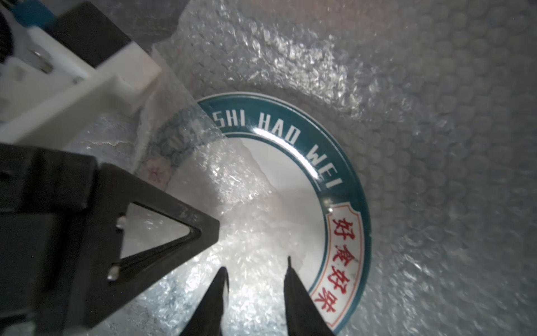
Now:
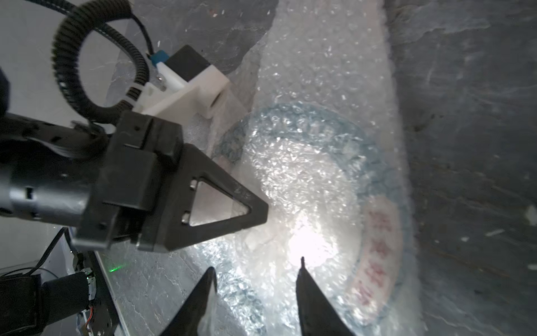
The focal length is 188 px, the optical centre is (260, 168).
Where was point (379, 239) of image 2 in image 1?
[342, 246]
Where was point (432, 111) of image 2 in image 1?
[391, 115]
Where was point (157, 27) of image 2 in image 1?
out of view
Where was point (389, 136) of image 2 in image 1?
[353, 139]
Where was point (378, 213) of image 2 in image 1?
[341, 221]
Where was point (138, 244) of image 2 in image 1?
moved
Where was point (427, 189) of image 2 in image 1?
[383, 193]
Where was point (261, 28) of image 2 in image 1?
out of view
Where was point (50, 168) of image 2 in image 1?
moved
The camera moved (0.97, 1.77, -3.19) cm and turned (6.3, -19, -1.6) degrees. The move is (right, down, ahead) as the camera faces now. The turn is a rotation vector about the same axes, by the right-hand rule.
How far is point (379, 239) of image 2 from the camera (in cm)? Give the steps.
Same point in image 1: (342, 246)
Lens distortion: small
Without the rotation = (342, 246) rotated by (-6.3, 19, 1.6) degrees = (439, 300)
Shift in y = 300 − 239 = 61 px
Pixels from centre = 300 − 168 = 132 px
Depth = (focal length × move down − pixels from centre × move ahead) / shift = (188 × 1.77 − 132 × (-3.19)) / 61 = (332.76 − (-421.08)) / 61 = 753.84 / 61 = 12.4 cm
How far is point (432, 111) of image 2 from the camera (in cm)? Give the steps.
Same point in image 1: (391, 115)
Lens distortion: small
Without the rotation = (391, 115) rotated by (-6.3, 19, 1.6) degrees = (512, 127)
Shift in x = 512 − 432 = 80 px
Pixels from centre = 512 − 260 = 252 px
Depth = (focal length × move right − pixels from centre × move ahead) / shift = (188 × 0.97 − 252 × (-3.19)) / 80 = (182.36 − (-803.88)) / 80 = 986.24 / 80 = 12.3 cm
